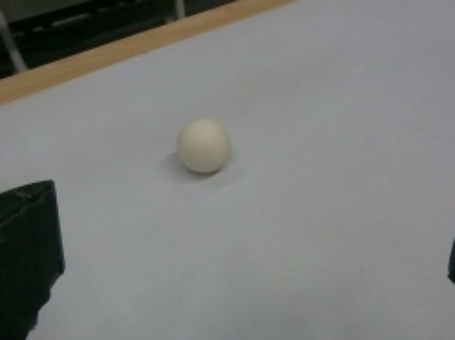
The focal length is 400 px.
How far back from the lens is the ball at (x=203, y=145)?
[a] 0.415m [b] 0.275m
b
How wide is the ball at (x=203, y=145) from the gripper's point of view?
[a] 0.084m [b] 0.182m [c] 0.039m [d] 0.394m
c
